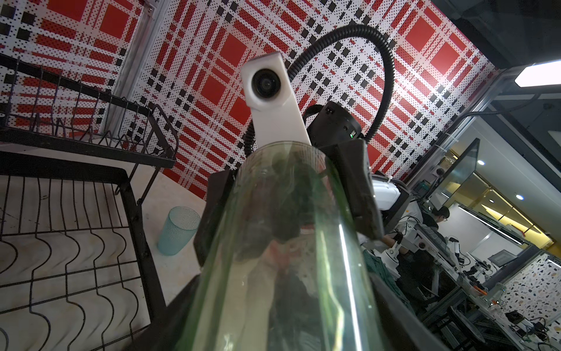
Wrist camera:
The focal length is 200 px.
Estimate depth: point <160, 329>. Answer in m. No need to be exact. Tell me briefly. -> Maybe 0.06 metres.
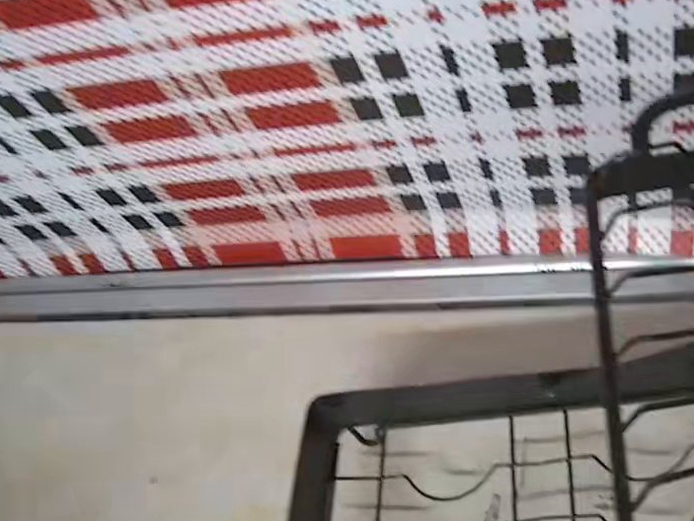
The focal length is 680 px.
Estimate depth: point <479, 295>. Answer in m. No need to be exact. Tell me briefly. -> Maybe 0.54 metres.
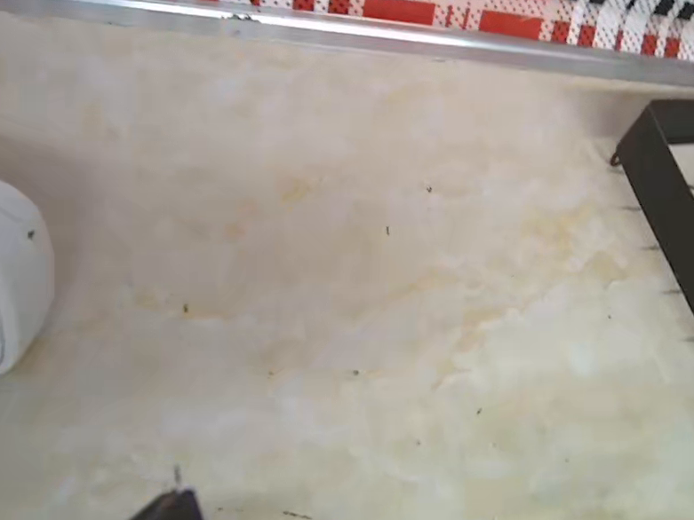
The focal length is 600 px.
Estimate depth: point <6, 299>. Answer in m. No need to be exact. Tell me briefly. -> Maybe 0.30 metres.
